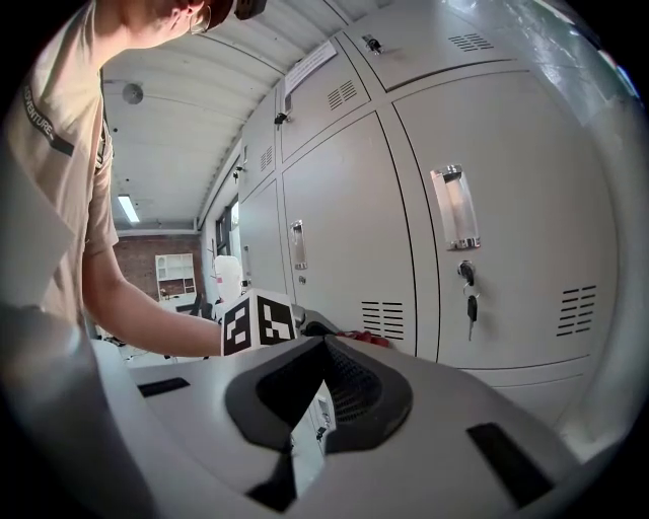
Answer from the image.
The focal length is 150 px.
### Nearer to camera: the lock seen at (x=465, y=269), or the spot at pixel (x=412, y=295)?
lock seen at (x=465, y=269)

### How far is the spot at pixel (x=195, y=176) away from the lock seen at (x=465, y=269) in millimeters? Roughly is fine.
3270

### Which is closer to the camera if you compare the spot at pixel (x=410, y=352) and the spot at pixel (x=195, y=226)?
spot at pixel (x=410, y=352)

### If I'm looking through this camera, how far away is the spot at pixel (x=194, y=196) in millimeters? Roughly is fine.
2422

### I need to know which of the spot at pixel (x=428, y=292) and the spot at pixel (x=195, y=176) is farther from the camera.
spot at pixel (x=195, y=176)

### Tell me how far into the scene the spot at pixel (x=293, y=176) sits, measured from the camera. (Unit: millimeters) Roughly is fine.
333

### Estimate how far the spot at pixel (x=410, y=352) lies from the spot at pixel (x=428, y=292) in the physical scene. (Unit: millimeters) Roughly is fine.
98

